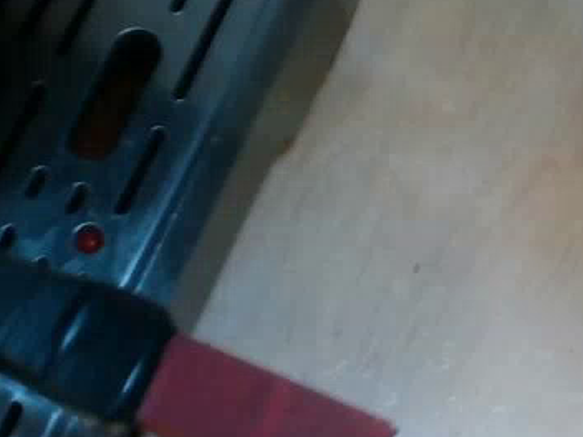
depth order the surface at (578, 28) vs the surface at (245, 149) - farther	surface at (578, 28)
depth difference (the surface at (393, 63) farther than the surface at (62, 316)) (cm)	24.8
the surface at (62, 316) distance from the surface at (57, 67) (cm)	20.2
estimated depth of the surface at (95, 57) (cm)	37.2
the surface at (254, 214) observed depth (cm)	41.0
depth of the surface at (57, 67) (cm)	37.1
